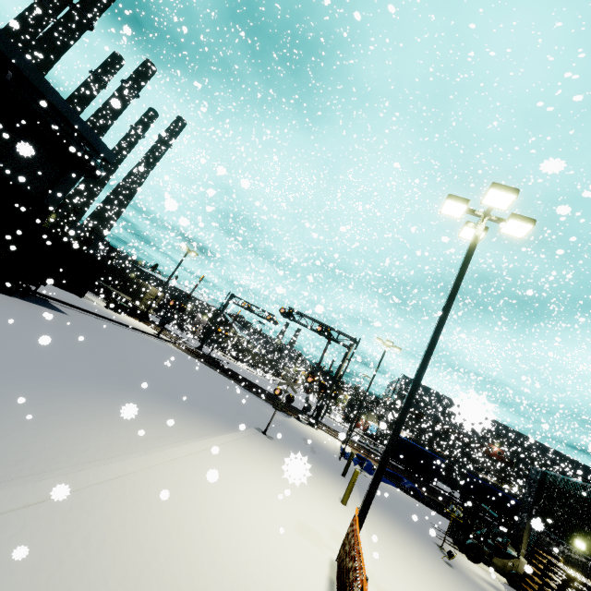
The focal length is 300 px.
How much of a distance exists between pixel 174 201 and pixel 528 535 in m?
21.1

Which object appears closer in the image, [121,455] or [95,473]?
[95,473]

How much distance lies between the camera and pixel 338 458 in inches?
714

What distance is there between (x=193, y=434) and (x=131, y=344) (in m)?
11.8

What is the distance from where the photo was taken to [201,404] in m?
14.2

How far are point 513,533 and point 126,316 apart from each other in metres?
34.5

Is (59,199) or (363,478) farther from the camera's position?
(59,199)

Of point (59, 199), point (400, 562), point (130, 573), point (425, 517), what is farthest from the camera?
point (59, 199)

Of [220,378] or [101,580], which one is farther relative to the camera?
[220,378]

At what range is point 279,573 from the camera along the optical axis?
493cm

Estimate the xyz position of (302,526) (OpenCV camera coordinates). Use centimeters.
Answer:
(16, 548, 700)

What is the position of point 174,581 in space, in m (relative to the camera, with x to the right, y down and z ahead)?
(-1.53, 3.60, 3.73)

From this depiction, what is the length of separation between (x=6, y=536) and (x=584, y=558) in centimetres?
1831

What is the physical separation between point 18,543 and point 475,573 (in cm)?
1498

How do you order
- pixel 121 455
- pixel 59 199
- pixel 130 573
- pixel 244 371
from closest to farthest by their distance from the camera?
pixel 130 573 < pixel 121 455 < pixel 59 199 < pixel 244 371

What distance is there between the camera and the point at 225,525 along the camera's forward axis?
5422 mm

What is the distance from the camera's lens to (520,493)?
52.0 meters

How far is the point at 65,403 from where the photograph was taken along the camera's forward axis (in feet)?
23.6

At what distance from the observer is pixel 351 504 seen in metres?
10.7

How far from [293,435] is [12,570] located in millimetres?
15786

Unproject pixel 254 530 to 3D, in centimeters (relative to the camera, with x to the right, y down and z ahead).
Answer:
(-80, 459, 577)

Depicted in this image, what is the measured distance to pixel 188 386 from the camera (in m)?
16.3

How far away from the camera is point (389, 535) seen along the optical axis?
33.6 feet
